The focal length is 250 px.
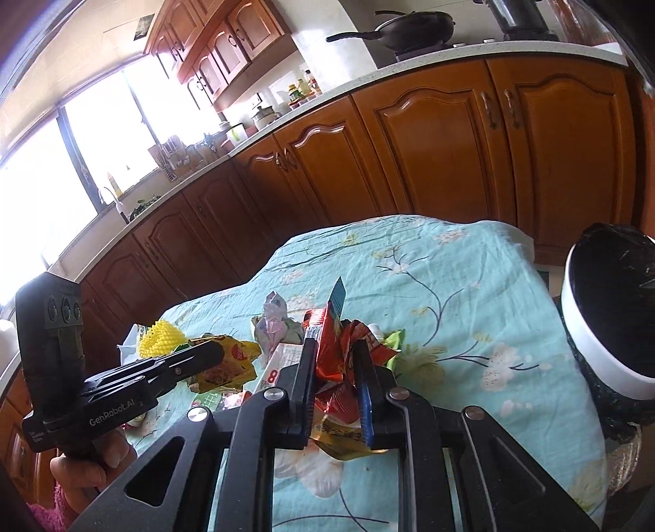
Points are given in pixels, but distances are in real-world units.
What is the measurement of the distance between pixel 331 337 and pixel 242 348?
9.2 cm

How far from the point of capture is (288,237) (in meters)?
1.506

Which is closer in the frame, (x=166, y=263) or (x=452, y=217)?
(x=452, y=217)

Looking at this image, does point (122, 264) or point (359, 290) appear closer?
point (359, 290)

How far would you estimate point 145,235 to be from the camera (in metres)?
1.029

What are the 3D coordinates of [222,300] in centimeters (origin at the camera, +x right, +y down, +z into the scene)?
(-23.0, 3.9, 48.9)

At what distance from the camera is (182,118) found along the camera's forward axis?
1.477 metres

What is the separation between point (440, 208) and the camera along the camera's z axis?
81.2 centimetres

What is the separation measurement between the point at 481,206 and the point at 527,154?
0.832ft

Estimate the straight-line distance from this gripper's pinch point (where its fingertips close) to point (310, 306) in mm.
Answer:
223

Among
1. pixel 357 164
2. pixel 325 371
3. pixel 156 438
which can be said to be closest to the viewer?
pixel 325 371

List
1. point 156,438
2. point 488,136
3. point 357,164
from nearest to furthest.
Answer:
1. point 156,438
2. point 488,136
3. point 357,164

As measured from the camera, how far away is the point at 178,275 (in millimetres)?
1189

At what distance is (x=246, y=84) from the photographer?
1341 millimetres

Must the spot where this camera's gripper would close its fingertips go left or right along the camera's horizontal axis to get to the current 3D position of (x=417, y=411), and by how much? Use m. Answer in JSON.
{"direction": "right", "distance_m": 0.025}

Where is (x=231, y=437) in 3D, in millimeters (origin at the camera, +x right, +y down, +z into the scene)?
(-32, 49, 63)

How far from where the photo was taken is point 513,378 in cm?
15.4

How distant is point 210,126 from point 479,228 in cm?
218.2

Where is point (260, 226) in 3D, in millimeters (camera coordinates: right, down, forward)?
(-451, -341, 1516)

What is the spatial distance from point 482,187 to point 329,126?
584 mm

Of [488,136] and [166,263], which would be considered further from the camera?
[166,263]

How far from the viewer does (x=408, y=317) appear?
259 mm

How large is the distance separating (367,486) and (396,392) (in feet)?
0.435

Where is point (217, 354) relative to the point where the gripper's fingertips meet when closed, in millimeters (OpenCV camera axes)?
(-80, 14, 26)

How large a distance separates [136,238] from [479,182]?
4.934ft

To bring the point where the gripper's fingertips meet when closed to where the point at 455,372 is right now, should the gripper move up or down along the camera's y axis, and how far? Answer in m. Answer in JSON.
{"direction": "down", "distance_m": 0.041}

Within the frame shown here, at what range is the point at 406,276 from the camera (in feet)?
1.007
